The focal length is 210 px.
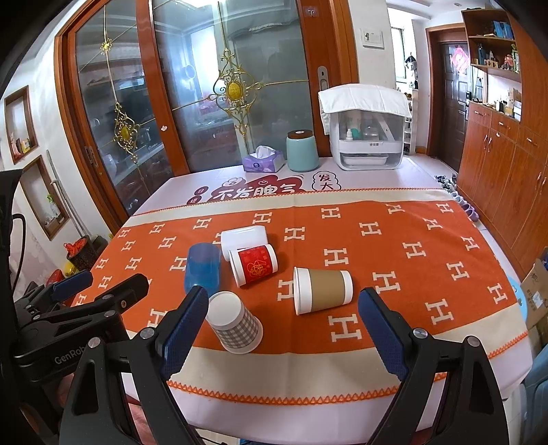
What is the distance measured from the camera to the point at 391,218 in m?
0.47

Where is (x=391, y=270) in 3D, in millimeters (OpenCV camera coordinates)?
(210, 68, 364)

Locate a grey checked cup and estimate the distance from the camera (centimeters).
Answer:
[235,322], 24.7 centimeters

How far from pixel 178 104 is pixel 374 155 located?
854 mm

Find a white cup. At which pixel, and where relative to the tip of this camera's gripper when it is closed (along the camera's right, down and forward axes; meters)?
(243, 237), offset (-0.079, -0.032, 0.287)

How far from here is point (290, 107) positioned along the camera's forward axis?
75.1 centimetres

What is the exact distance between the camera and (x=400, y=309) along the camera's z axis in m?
0.30

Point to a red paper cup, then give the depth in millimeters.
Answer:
(254, 263), 360 millimeters

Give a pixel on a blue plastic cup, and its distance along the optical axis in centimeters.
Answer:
(203, 266), 36.8 centimeters

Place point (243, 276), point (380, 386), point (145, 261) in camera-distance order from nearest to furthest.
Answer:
point (380, 386), point (243, 276), point (145, 261)

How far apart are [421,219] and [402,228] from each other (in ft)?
0.25

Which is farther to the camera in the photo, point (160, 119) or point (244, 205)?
point (160, 119)

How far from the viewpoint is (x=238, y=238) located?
416 millimetres

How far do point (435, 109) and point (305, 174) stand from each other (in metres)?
3.24

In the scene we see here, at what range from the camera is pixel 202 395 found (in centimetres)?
23.2

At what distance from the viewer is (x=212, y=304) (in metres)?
0.27

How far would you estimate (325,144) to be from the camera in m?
0.80

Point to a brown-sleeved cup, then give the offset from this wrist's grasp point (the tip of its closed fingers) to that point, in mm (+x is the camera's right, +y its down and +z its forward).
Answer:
(322, 290), offset (57, 43, 167)

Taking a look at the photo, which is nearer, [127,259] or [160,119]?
[127,259]

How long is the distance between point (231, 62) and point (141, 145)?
665 millimetres

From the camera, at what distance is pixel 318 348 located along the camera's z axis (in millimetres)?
279

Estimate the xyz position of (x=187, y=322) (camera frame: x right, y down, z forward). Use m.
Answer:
(-0.046, 0.042, 0.087)
